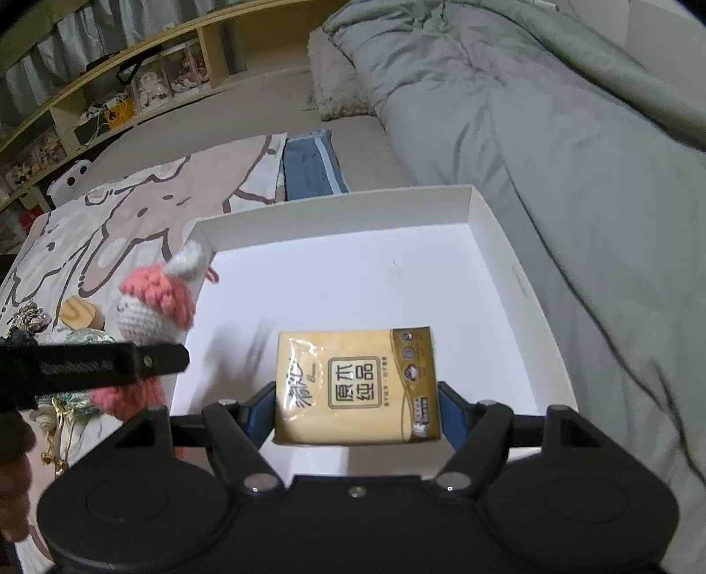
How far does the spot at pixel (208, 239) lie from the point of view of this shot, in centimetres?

The spot at pixel (208, 239) sits about 34.7 cm away.

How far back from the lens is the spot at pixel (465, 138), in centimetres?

34.4 cm or so.

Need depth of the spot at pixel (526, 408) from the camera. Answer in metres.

0.221 m or so.

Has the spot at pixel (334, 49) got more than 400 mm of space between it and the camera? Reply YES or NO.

YES

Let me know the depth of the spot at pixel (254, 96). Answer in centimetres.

78.6 cm from the camera.

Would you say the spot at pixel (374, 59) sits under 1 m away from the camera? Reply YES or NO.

YES

